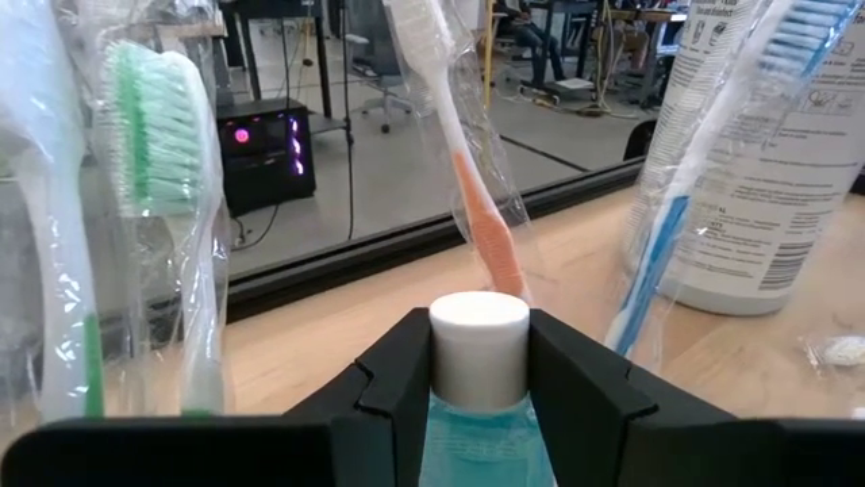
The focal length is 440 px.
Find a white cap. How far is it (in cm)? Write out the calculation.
Location: (479, 318)
Edges: (479, 291), (479, 411)
Size in pixels = 411 - 291 = 120 px
Actual size ≈ 2.8 cm
Distance from the camera = focal length × actual size / size in pixels = 440 × 2.8 / 120 = 10.3 cm
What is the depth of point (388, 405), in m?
0.062
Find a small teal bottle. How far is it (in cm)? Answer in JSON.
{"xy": [484, 451], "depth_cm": 10.4}
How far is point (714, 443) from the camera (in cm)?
4.3
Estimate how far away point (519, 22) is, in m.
4.490
